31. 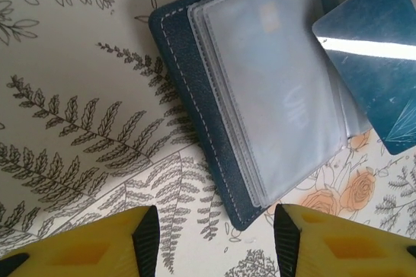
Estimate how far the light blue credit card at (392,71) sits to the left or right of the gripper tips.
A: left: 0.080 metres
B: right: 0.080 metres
B: right: 0.080 metres
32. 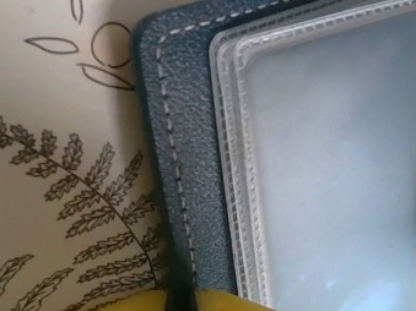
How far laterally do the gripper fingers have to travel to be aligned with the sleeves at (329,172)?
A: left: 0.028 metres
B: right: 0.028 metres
B: right: 0.028 metres
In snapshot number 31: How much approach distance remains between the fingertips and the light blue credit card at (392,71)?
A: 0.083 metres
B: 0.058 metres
B: 0.058 metres
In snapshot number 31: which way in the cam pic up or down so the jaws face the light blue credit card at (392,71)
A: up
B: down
A: up
